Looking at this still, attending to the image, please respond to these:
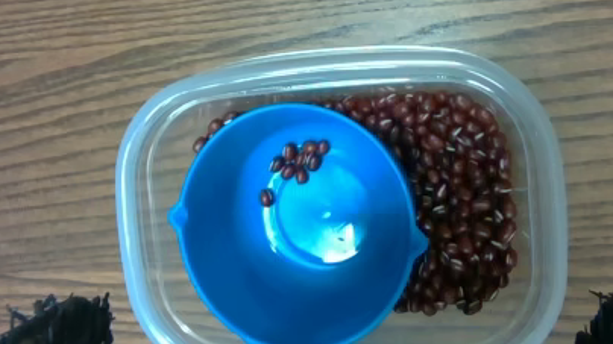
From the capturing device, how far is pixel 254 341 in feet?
0.589

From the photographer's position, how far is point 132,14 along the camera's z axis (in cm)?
25.9

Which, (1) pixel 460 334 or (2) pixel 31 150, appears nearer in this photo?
(1) pixel 460 334

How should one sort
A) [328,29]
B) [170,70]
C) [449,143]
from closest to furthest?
[449,143], [328,29], [170,70]

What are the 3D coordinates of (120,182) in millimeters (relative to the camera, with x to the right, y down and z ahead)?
(-67, 4, 188)

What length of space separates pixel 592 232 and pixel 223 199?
16.7 centimetres

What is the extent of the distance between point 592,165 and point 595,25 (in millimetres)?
64

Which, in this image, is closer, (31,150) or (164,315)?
(164,315)

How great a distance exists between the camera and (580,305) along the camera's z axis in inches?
8.80

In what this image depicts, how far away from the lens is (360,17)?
232 millimetres

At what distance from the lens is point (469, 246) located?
0.189 m

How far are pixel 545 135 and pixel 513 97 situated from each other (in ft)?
0.052

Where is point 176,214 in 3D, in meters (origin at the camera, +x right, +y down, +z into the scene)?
(-0.047, 0.015, 0.185)

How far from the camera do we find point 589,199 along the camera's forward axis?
0.217 meters

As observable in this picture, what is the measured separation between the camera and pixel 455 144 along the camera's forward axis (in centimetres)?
18.7

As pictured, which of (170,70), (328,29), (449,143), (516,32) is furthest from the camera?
(170,70)

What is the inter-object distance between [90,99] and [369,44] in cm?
15.1

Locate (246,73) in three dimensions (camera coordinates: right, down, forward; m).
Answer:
(-0.020, -0.034, 0.172)

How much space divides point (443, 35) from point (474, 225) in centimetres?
9.2

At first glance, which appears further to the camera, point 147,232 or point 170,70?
point 170,70

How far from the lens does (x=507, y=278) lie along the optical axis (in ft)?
0.612

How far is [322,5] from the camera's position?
23.5cm

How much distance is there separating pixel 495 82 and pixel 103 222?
21.8cm
